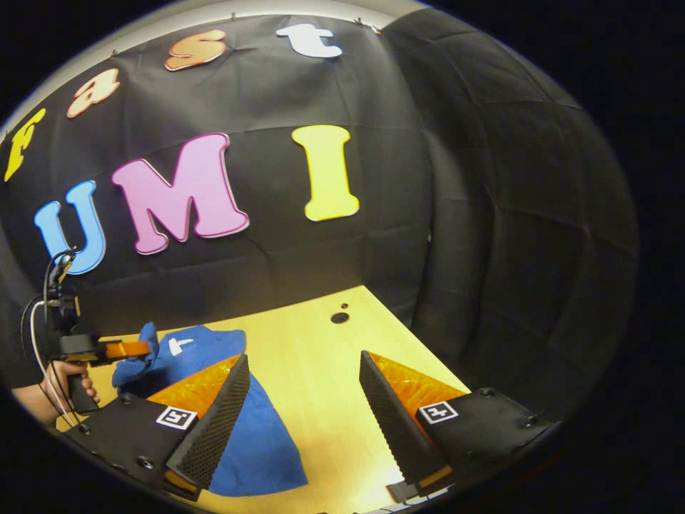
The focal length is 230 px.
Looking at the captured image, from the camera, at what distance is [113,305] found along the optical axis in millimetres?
475

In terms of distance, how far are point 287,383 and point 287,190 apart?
585mm

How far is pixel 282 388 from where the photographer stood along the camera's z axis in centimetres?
41.1

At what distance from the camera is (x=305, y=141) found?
609 millimetres

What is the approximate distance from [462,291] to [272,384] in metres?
0.78

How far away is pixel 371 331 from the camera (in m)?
0.60

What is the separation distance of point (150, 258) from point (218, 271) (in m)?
0.23

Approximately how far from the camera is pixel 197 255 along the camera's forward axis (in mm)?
570

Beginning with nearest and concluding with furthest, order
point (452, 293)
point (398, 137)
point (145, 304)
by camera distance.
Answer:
point (145, 304), point (398, 137), point (452, 293)

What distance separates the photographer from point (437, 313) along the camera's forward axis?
92.0cm

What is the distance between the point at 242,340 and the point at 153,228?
0.46m

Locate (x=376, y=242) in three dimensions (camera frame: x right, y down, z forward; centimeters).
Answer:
(12.4, -6.0, 82.3)

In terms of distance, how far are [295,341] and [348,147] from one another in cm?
69.6

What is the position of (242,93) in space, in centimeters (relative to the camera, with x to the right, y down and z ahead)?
(-27.3, -59.0, 48.8)

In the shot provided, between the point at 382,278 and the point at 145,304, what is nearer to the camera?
the point at 145,304

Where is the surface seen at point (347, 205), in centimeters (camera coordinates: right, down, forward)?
(2.2, -19.0, 72.9)

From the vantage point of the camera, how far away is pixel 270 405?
36.0 centimetres

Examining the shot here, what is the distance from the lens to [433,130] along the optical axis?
76.9 cm

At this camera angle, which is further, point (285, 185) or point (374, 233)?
point (374, 233)

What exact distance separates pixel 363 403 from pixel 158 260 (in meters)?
0.70

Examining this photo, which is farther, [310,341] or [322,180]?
[322,180]

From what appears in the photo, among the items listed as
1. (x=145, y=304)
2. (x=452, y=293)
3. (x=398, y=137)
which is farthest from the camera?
(x=452, y=293)

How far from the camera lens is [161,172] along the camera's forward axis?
1.466 feet
